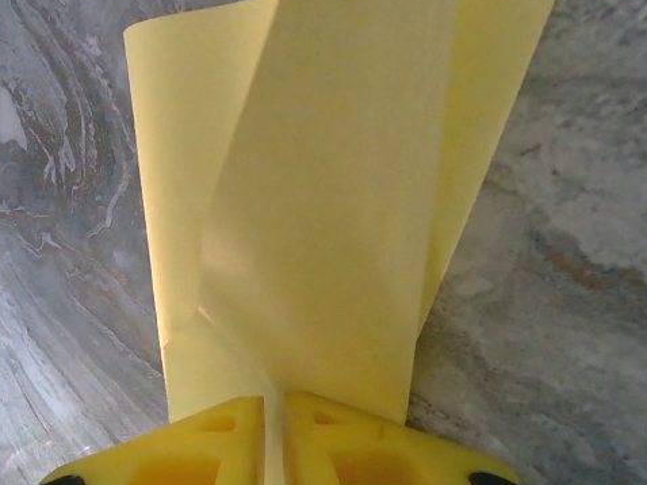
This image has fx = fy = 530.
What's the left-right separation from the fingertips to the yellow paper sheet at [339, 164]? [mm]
From here, 8 millimeters to the right.
